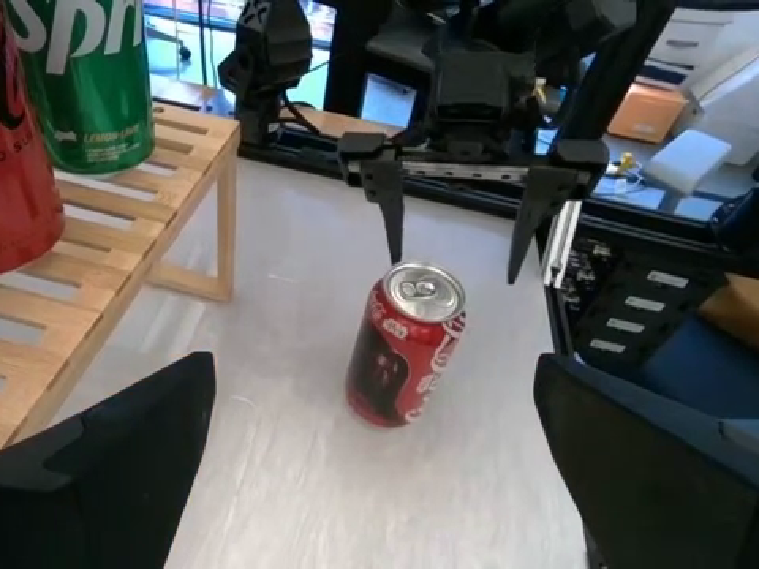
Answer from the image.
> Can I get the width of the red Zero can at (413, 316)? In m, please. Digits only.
0.062
